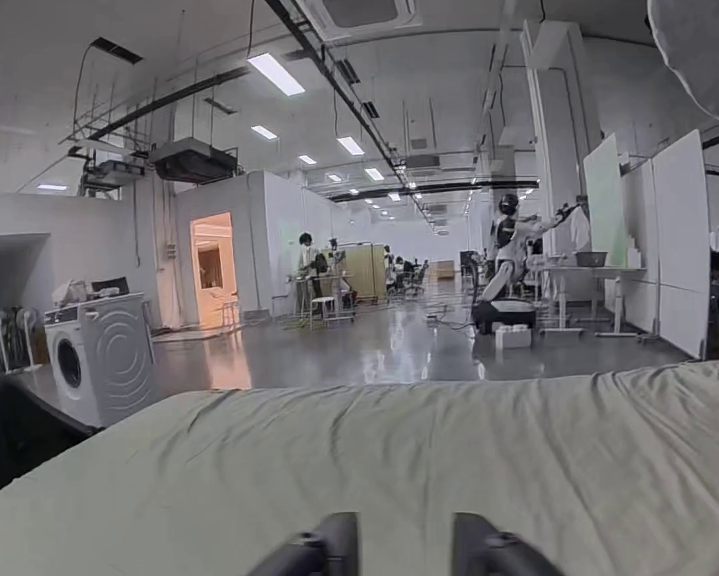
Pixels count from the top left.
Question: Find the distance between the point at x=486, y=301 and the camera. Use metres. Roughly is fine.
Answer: ~3.9 m

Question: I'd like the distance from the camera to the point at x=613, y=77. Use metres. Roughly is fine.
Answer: ~5.1 m

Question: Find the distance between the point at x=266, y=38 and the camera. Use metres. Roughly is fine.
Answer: ~4.2 m

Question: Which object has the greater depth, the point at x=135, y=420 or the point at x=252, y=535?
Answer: the point at x=135, y=420

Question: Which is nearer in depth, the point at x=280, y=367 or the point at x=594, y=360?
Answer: the point at x=594, y=360

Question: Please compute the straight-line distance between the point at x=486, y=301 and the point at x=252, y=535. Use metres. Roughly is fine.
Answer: ~3.8 m

